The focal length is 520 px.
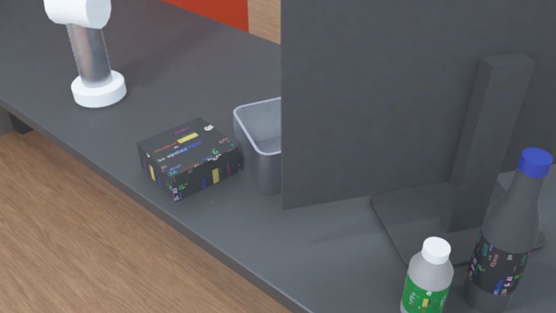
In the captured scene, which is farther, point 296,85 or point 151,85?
point 151,85

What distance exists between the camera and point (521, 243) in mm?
582

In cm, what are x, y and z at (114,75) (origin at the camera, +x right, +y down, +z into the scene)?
(-34.1, -17.0, 109.1)

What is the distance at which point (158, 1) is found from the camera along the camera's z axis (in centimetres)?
150.5

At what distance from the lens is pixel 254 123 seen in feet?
3.05

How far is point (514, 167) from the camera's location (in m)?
0.75

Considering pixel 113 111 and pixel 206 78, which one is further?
pixel 206 78

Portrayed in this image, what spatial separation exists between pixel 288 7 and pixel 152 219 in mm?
1287

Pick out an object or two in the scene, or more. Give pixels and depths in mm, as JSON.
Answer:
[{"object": "bottle", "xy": [507, 237], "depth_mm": 582}, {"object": "box", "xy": [188, 158], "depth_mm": 836}, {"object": "monitor", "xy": [419, 105], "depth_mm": 639}]

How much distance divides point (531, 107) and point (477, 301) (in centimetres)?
26.1

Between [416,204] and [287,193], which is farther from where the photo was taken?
[416,204]

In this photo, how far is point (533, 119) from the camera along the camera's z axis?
70.0cm

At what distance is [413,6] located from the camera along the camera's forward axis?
0.56 meters

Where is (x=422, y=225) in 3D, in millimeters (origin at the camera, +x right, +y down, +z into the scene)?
(214, 102, 775)

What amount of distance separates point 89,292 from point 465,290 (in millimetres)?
1119

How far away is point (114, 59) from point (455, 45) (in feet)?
2.83

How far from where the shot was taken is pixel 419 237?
0.75 meters

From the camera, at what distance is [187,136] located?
34.81 inches
